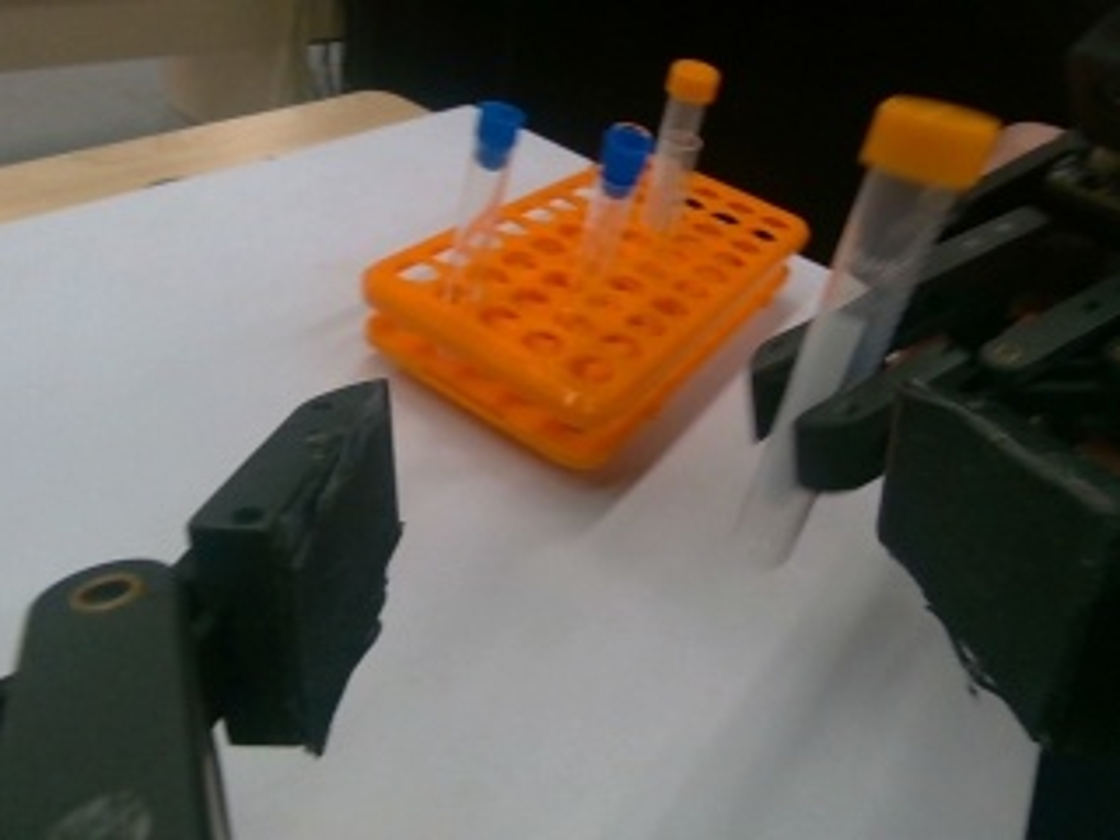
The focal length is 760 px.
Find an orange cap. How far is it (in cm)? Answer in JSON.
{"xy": [932, 138], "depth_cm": 13.2}
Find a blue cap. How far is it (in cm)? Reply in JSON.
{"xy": [505, 117], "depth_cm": 26.9}
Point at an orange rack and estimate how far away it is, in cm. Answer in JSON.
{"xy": [561, 351], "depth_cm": 29.9}
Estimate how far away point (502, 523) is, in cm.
29.0
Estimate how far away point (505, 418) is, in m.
0.31
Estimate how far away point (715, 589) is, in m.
0.28
